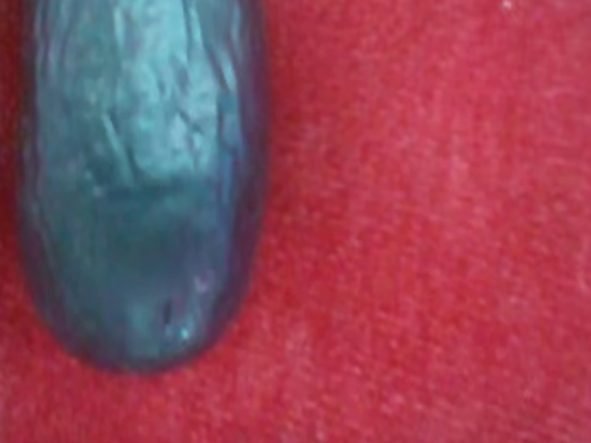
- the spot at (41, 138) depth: 17 centimeters
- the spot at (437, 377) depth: 21 centimeters
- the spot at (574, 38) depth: 21 centimeters
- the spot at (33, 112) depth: 17 centimeters
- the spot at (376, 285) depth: 21 centimeters
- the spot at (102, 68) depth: 17 centimeters
